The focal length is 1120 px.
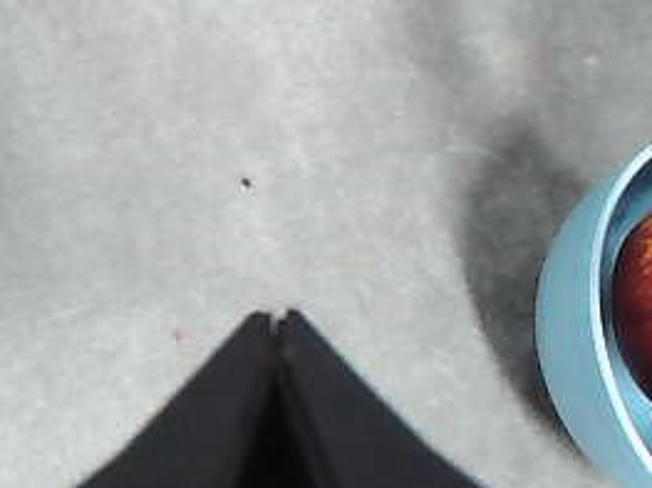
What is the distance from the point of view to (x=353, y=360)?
1.092 ft

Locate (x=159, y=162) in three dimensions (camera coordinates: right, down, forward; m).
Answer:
(-0.047, -0.023, 0.316)

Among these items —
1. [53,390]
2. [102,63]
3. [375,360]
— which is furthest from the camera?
[375,360]

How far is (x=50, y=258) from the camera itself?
11.68 inches

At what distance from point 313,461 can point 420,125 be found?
0.884 ft

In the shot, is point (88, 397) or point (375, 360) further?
point (375, 360)

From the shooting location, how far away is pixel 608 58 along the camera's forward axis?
40.1 centimetres

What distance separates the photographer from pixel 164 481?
0.302ft

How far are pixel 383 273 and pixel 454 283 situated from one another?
0.084 ft

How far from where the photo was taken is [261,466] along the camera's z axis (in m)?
0.11

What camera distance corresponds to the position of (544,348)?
340mm

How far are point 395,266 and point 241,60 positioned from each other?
7.8cm

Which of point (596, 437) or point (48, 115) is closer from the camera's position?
point (48, 115)

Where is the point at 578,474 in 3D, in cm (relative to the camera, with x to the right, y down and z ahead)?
(7.7, 7.0, 36.1)

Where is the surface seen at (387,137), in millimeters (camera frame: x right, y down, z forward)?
(20, -33, 352)

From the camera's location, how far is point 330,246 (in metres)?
0.34

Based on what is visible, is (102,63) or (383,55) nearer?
(102,63)

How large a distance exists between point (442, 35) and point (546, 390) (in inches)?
4.64

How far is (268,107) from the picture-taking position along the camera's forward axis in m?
0.34

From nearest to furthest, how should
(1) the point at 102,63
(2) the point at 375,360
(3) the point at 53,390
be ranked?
(3) the point at 53,390 → (1) the point at 102,63 → (2) the point at 375,360

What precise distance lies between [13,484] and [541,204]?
188 mm

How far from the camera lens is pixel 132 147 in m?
0.31
